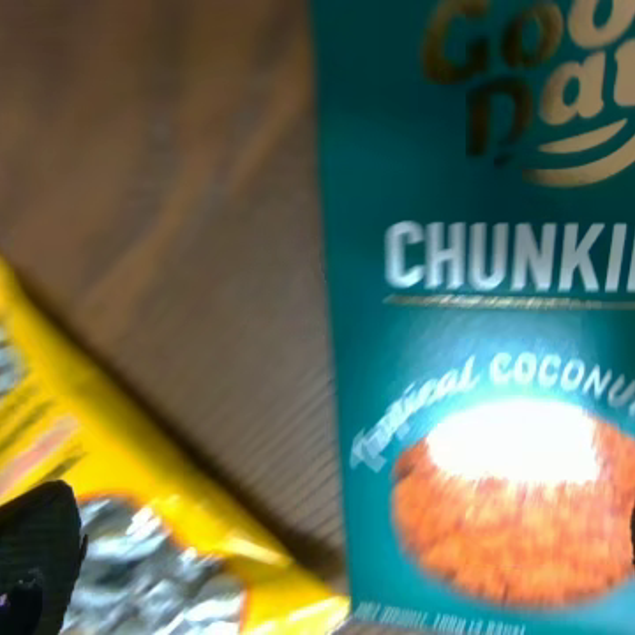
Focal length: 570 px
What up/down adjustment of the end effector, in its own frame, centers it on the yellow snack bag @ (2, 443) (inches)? 1.4 inches down
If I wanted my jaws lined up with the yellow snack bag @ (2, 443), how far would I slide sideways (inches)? 4.1 inches to the left
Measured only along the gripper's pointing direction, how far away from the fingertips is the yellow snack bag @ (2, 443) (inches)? approx. 2.7 inches
